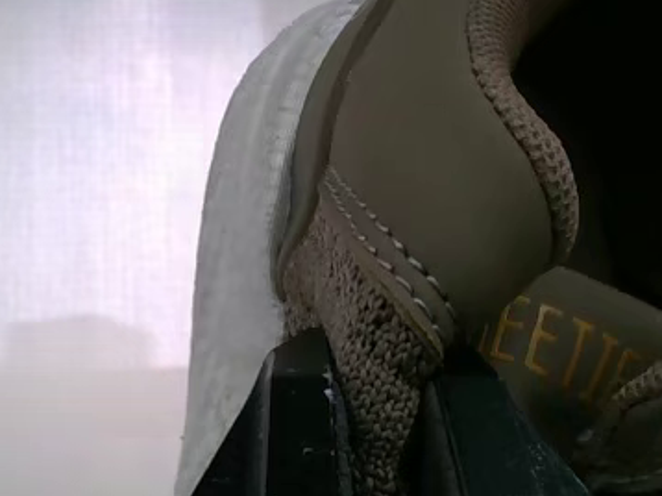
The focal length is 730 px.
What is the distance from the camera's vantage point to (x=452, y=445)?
0.070 m

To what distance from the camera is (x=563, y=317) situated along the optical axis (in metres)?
0.098

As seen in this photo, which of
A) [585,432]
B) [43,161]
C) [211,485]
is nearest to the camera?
[211,485]

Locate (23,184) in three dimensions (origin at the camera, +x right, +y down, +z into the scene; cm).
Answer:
(-25.3, -5.3, 59.2)

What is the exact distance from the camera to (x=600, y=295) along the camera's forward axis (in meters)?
0.100

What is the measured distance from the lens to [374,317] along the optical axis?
7.9 cm

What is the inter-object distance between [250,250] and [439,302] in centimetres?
4.6

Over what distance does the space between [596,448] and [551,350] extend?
0.014 metres

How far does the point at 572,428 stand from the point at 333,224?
42 millimetres

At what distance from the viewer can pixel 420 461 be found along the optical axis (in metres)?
0.076

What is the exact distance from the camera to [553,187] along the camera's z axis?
8.1cm

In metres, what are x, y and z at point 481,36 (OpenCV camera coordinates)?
(0.018, -0.025, 0.088)

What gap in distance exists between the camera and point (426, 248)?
8.0 cm

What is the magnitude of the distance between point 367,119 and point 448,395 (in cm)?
3.4

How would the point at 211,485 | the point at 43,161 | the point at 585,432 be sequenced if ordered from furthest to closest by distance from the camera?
1. the point at 43,161
2. the point at 585,432
3. the point at 211,485

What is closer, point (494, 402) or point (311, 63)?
point (494, 402)

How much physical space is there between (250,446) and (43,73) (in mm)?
624

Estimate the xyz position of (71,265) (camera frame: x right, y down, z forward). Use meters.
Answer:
(-0.211, 0.014, 0.583)

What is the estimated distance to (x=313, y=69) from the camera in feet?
0.359

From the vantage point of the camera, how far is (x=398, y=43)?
0.092m

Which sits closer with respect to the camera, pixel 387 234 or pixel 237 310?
pixel 387 234
